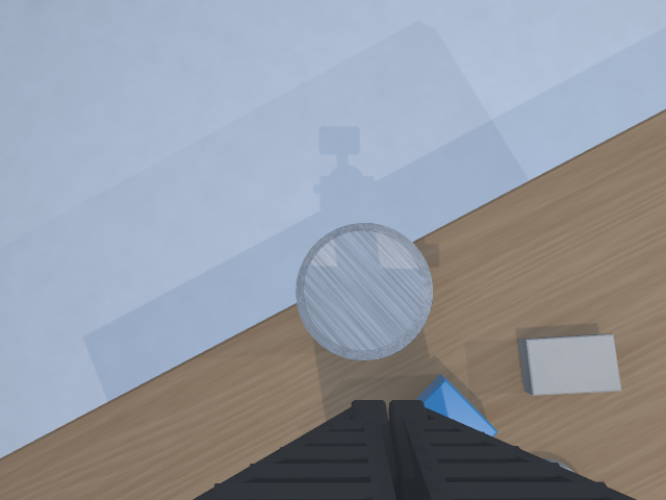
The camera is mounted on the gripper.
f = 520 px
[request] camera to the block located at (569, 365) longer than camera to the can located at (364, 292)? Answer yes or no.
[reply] Yes.
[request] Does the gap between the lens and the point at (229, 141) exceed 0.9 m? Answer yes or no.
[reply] Yes.
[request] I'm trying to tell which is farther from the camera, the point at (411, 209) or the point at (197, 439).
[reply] point at (411, 209)
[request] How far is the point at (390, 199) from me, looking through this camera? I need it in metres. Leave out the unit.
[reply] 1.120
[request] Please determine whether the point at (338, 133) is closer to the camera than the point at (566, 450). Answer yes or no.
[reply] No.
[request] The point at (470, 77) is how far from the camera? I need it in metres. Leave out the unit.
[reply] 1.137
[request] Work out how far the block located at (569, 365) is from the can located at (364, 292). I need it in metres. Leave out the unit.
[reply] 0.157
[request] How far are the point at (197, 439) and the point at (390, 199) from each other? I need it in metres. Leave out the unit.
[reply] 0.849
